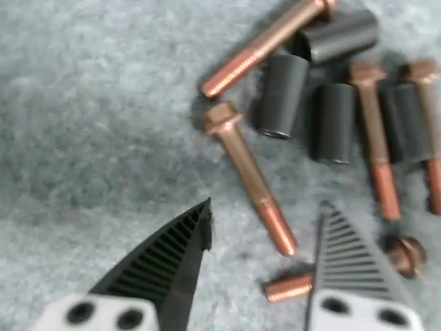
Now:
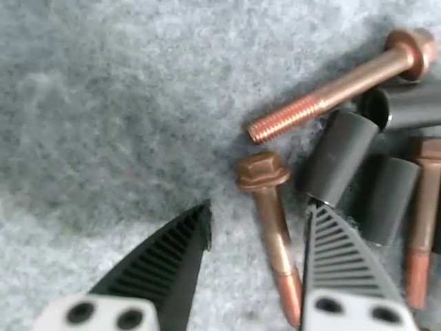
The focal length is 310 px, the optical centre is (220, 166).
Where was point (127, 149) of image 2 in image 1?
[104, 127]
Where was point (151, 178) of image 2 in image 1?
[129, 145]
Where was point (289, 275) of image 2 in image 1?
[268, 205]
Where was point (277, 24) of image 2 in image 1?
[205, 1]
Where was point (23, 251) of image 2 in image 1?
[31, 231]
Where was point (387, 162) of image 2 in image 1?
[325, 88]
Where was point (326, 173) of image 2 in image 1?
[274, 107]
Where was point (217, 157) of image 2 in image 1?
[181, 118]
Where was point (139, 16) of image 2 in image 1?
[91, 17]
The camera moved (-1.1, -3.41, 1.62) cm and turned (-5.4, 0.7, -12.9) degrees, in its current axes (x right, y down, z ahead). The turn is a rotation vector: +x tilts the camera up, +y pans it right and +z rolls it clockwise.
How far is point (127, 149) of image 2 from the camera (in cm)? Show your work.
In image 1: (104, 127)
Lens distortion: small
With the camera's turn undone = (104, 127) rotated by (5.4, -0.7, 12.9) degrees = (113, 71)
Disparity in y = 71 − 149 = -78 px
Pixels from centre = 71 − 166 = -95 px
Depth = (focal length × move down − pixels from centre × move ahead) / disparity = (310 × (-3.41) − (-95) × 1.62) / (-78) = (-1057.1 − (-153.9)) / (-78) = -903.2 / (-78) = 11.6 cm
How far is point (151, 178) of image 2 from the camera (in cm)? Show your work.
In image 1: (129, 145)
Lens distortion: small
With the camera's turn undone = (129, 145) rotated by (5.4, -0.7, 12.9) degrees = (134, 95)
Disparity in y = 95 − 178 = -83 px
Pixels from centre = 95 − 166 = -71 px
Depth = (focal length × move down − pixels from centre × move ahead) / disparity = (310 × (-3.41) − (-71) × 1.62) / (-83) = (-1057.1 − (-115.02)) / (-83) = -942.08 / (-83) = 11.4 cm
